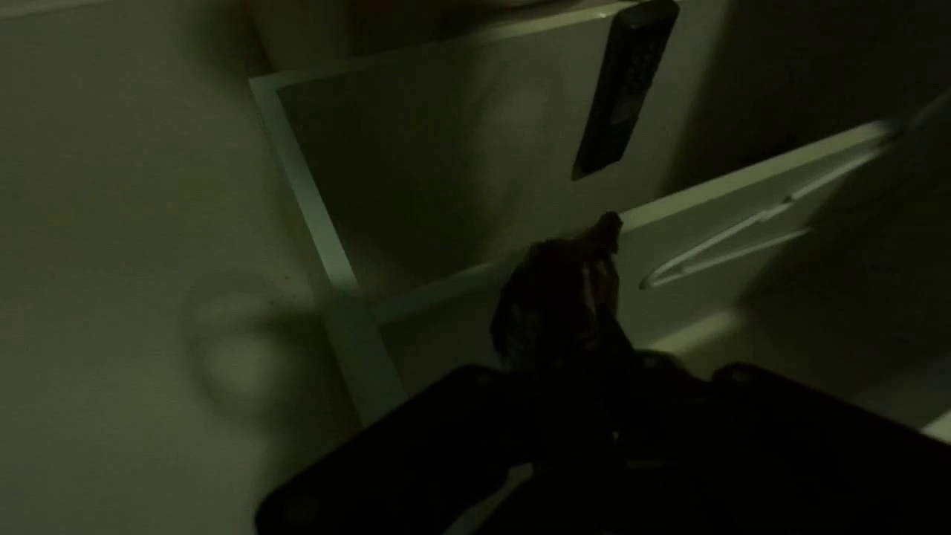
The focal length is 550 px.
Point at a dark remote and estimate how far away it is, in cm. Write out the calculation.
Pixel: (628, 89)
Edge pixels: (597, 80), (645, 98)
Apparent size = sqrt((645 - 597)^2 + (98 - 80)^2) = 51 px
Actual size ≈ 4.9 cm
Depth = focal length * actual size / apparent size = 550 * 4.9 / 51 = 52.8 cm
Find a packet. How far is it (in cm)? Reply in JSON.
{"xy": [542, 305], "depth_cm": 15.2}
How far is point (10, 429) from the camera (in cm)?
62.7
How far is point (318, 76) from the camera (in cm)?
37.0
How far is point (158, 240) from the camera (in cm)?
76.3
